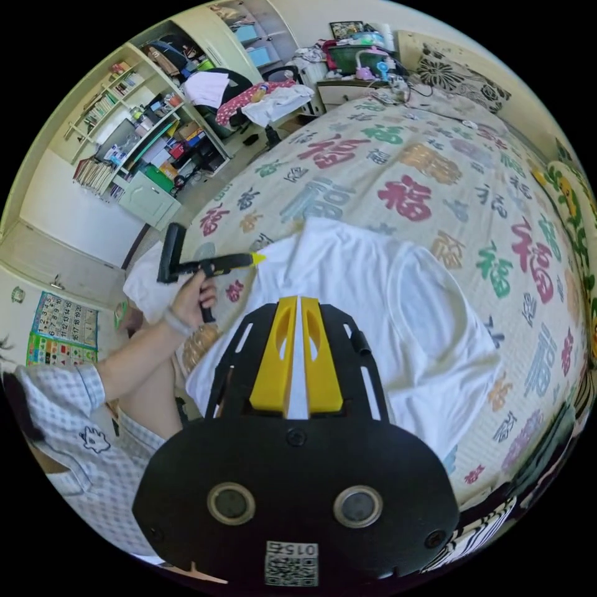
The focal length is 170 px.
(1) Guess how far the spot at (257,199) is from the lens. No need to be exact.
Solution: About 0.49 metres
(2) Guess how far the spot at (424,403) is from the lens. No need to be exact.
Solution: About 0.23 metres
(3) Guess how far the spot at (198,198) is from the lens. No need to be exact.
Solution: About 1.65 metres
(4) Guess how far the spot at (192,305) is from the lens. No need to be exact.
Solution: About 0.31 metres
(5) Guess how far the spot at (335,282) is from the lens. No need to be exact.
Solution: About 0.34 metres
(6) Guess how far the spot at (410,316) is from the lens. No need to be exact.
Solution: About 0.28 metres
